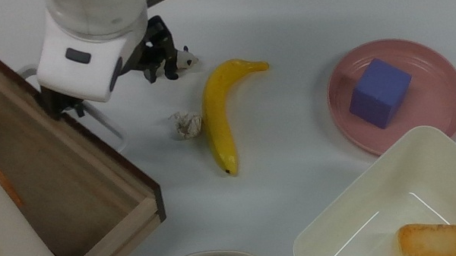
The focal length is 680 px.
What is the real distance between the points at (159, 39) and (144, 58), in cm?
3.4
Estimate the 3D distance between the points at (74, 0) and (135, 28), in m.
0.082
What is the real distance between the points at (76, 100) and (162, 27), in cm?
12.4
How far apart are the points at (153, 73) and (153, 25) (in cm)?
7.9
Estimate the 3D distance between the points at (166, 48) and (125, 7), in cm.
18.1
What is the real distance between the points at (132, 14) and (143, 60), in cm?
16.7
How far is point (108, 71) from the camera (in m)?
0.599
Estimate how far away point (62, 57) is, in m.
0.594
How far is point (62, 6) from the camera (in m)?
0.555
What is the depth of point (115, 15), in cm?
57.0
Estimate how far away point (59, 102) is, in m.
0.722
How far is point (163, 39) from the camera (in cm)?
72.4
